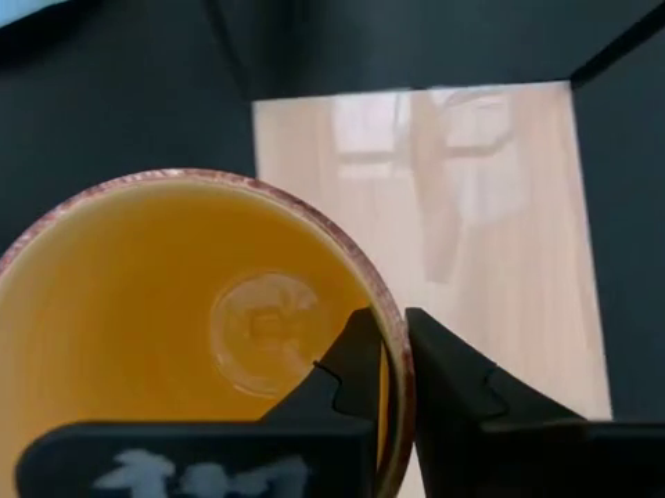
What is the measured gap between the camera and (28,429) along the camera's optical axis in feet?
0.329

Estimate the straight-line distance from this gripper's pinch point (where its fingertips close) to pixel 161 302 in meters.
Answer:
0.069

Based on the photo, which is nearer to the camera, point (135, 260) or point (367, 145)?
point (135, 260)

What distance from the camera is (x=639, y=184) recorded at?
0.342 meters

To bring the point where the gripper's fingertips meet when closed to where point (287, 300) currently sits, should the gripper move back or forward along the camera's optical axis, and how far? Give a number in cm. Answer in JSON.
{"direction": "forward", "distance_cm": 4.1}

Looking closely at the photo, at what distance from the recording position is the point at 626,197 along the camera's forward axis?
13.38 inches

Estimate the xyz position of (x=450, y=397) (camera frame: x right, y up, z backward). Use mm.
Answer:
(17, -22, -65)

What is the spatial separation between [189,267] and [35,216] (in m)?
0.244

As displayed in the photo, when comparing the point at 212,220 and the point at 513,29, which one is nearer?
the point at 212,220

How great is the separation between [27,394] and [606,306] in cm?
35.9

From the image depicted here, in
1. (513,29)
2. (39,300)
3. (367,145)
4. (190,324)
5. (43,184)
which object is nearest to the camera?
(39,300)

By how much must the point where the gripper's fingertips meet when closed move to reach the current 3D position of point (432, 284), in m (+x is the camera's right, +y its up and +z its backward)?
(0.049, -0.003, -0.167)

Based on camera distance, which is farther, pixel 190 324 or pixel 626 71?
pixel 626 71

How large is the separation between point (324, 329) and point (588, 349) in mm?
208

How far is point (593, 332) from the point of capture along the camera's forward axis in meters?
0.275

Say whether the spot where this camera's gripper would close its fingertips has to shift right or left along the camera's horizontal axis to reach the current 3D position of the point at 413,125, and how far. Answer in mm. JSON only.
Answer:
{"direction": "right", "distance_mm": 39}

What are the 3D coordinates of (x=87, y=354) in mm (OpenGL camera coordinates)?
(-64, -28, -118)

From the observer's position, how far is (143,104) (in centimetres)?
32.4

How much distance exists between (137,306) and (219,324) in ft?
0.095

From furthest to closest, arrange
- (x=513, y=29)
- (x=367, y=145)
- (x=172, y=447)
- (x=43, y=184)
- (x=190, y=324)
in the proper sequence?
(x=513, y=29) → (x=43, y=184) → (x=367, y=145) → (x=190, y=324) → (x=172, y=447)

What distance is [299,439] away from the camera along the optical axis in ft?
0.111

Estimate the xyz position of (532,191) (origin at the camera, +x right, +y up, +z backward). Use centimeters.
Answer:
(13.0, 3.7, -28.5)

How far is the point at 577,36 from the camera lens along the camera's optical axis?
13.81 inches

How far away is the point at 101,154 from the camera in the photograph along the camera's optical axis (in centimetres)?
31.9

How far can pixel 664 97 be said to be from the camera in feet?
1.150

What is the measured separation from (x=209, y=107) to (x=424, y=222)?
0.582 feet

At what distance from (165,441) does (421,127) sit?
27.7 centimetres
